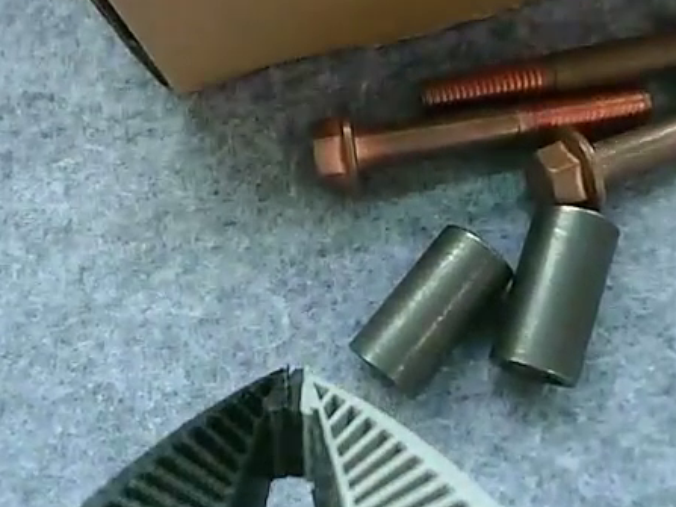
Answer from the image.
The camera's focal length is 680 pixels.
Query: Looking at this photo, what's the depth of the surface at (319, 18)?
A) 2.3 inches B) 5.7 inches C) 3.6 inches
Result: B) 5.7 inches
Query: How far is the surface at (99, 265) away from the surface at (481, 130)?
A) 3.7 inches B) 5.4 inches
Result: A) 3.7 inches
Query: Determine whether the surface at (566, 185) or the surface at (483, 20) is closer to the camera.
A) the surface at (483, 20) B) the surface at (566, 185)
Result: B) the surface at (566, 185)
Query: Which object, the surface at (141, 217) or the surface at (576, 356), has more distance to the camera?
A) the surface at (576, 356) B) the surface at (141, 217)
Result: B) the surface at (141, 217)
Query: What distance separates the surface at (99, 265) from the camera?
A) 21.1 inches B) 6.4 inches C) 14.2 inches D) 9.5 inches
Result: B) 6.4 inches
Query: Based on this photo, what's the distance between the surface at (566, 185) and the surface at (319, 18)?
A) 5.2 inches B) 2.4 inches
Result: B) 2.4 inches
